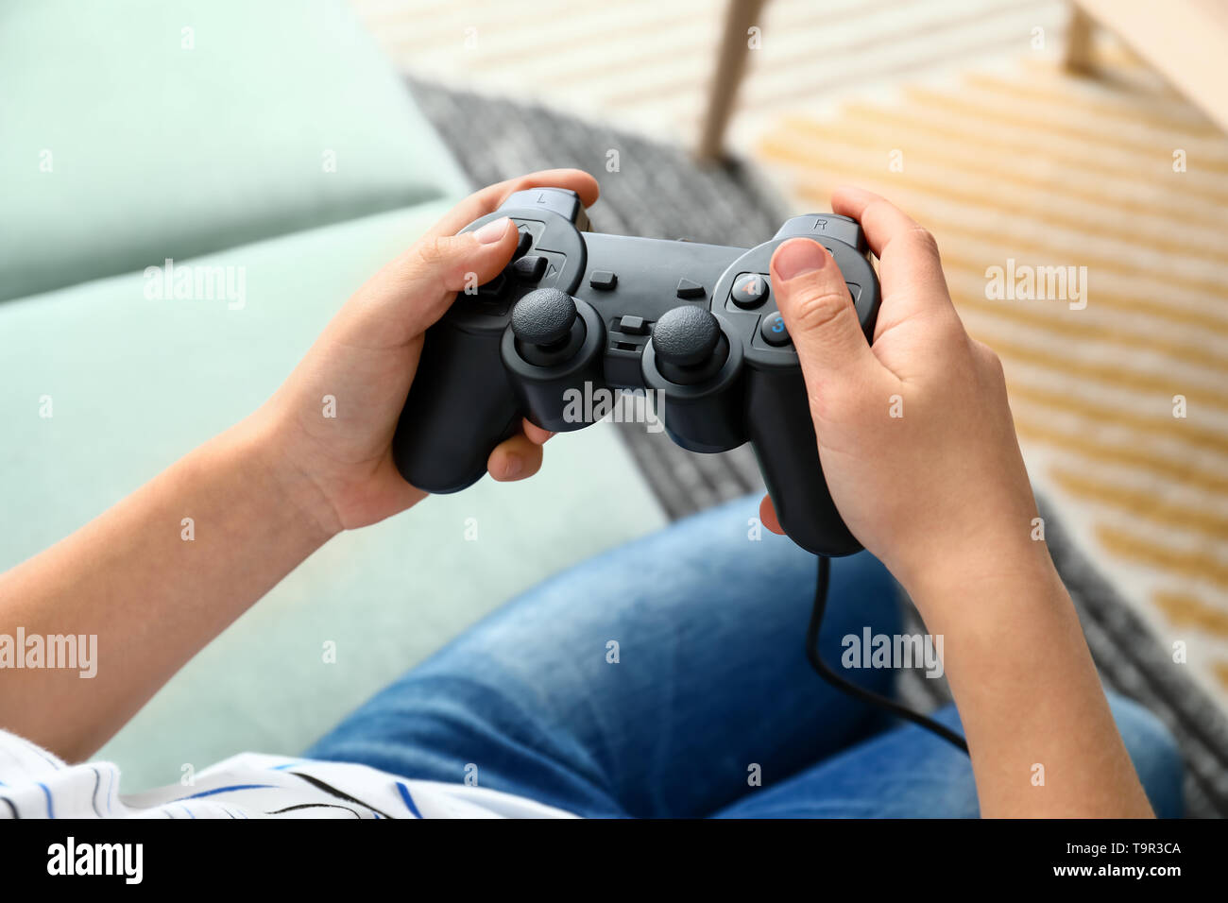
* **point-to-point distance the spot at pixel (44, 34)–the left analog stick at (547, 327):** 15.0 inches.
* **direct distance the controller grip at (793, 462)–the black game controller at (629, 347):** 2.6 inches.
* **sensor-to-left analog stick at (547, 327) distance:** 19.0 inches.
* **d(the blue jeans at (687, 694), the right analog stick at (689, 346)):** 7.0 inches.
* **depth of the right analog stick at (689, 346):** 18.6 inches.
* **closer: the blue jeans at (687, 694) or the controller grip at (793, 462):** The controller grip.
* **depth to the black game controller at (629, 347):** 19.7 inches.
